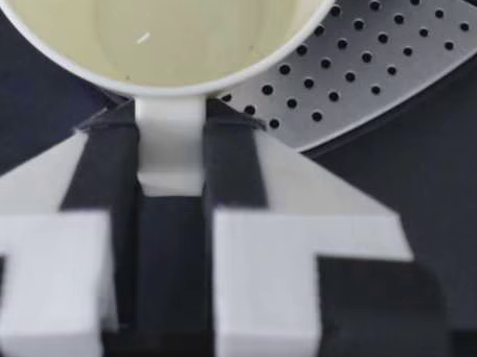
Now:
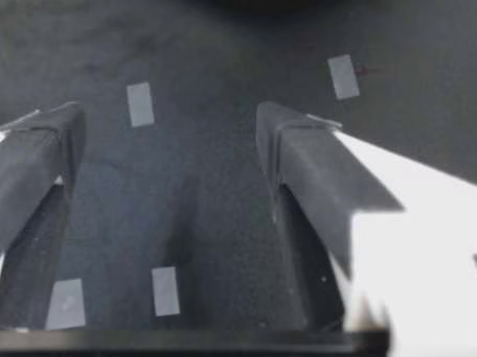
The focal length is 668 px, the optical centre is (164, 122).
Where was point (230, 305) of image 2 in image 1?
out of view
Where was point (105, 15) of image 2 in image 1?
[26, 140]
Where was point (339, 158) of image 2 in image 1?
on the gripper
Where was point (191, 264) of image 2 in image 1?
out of view
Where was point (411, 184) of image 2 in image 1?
on the gripper
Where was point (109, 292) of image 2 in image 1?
out of view
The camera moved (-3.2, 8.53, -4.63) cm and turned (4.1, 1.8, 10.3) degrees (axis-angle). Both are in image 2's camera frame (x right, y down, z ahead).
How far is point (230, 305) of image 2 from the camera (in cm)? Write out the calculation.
Same point in image 1: out of view, so can't triangulate
Depth by eye ≈ 27.4 cm
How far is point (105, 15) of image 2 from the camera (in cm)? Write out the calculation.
Same point in image 1: (26, 140)
Lens distortion: small
With the camera's turn undone = (26, 140) rotated by (-4.1, -1.8, -10.3) degrees = (13, 215)
Parallax in y = 215 − 15 = 200 px
Pixels from centre = 215 − 122 = 93 px
Depth = (focal length × move down − pixels from centre × move ahead) ÷ parallax = (668 × 8.53 − 93 × (-4.63)) ÷ 200 = (5698.04 − (-430.59)) ÷ 200 = 6128.63 ÷ 200 = 30.6 cm
